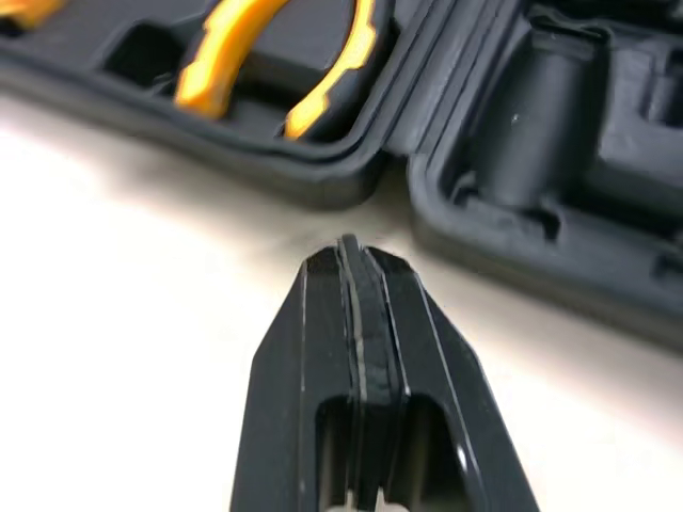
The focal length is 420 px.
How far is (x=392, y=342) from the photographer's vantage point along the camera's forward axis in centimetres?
6.1

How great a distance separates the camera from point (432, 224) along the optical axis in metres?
0.10

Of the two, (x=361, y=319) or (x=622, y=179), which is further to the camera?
(x=622, y=179)

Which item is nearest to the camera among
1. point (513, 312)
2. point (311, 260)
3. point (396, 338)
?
point (396, 338)

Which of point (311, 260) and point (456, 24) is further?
point (456, 24)

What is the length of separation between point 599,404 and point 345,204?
80 millimetres

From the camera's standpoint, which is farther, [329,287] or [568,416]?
[568,416]

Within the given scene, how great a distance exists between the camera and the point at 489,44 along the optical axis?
122 mm

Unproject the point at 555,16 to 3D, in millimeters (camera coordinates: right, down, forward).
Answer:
(67, -74, 129)

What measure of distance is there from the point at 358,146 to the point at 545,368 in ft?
0.24

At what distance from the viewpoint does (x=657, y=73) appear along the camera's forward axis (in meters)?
0.12

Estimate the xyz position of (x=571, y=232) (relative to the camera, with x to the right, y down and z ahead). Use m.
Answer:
(0.059, -0.006, 0.107)

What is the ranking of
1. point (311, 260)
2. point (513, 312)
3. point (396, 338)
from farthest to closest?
point (513, 312) → point (311, 260) → point (396, 338)

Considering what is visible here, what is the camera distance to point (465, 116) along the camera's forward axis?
0.373 feet

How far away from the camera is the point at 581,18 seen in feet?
0.42

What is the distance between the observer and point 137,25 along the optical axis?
0.425ft

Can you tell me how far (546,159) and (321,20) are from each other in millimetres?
82

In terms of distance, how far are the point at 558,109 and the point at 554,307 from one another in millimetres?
55

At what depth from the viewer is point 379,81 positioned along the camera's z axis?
0.12 metres

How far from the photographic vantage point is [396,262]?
8.4 centimetres

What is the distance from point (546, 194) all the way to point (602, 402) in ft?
0.17

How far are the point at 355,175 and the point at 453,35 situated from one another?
0.06 meters

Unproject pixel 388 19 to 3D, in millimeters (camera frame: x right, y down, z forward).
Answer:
(14, -71, 125)
